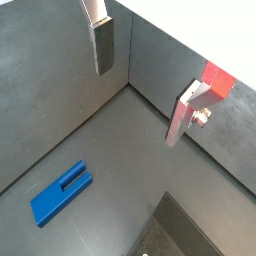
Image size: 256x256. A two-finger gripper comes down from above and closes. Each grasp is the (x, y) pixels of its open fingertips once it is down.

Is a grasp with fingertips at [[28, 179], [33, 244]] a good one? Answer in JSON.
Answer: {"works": false, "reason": "slips"}

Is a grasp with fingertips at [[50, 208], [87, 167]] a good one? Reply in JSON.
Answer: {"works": false, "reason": "finger_hits_object"}

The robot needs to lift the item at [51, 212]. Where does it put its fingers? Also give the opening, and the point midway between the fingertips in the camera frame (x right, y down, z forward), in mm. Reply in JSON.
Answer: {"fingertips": [[56, 176], [71, 210]], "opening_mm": 60, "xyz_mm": [-111, 86, 281]}

